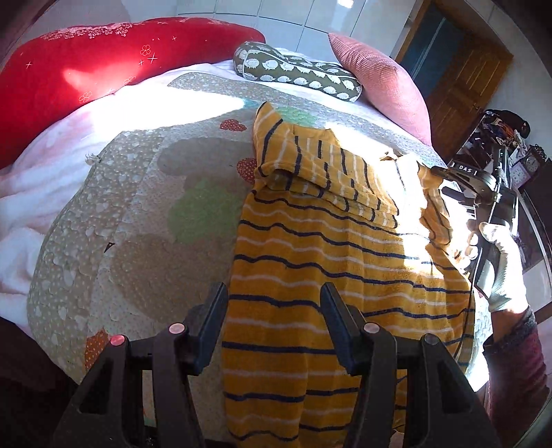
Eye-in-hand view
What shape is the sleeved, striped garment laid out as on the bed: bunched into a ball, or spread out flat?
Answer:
Spread mostly flat
does the point at (430, 280) sit closer to the lens than the point at (250, 106) does
(yes/no)
Answer:
Yes.
Which one is farther, camera-wise: the spot at pixel (138, 213) or the point at (254, 337)?
Answer:
The spot at pixel (138, 213).
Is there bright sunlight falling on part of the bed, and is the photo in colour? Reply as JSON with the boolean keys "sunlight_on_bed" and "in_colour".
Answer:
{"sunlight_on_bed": true, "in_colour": true}
Can you estimate how far the point at (413, 334) is from the spot at pixel (138, 213)?
Answer:
332 mm.
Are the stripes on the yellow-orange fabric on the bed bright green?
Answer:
No, the stripes on the yellow-orange fabric are dark, close to navy or black.
Length of the straight line joining the point at (254, 337) and the point at (250, 106)?
Answer:
411 mm.
